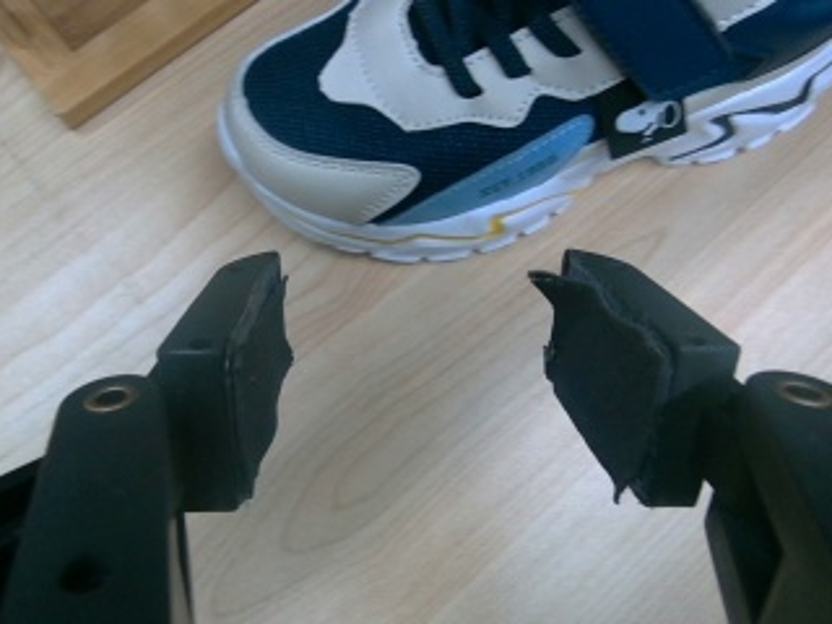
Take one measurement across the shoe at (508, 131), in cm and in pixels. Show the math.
Real size ≈ 20.4 cm
Edge pixels: (219, 131), (781, 131)
Size in the image = 781 - 219 = 562 px
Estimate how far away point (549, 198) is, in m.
0.193
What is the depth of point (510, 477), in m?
0.189
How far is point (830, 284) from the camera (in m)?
0.203
